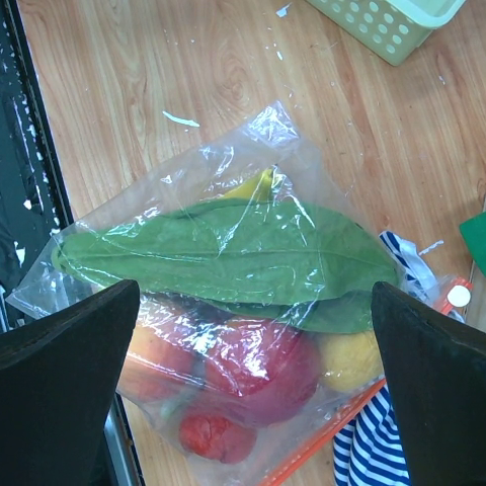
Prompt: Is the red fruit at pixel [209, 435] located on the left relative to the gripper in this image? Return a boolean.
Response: True

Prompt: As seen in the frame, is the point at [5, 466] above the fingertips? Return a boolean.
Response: False

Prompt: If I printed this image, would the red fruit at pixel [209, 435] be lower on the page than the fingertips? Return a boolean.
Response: True

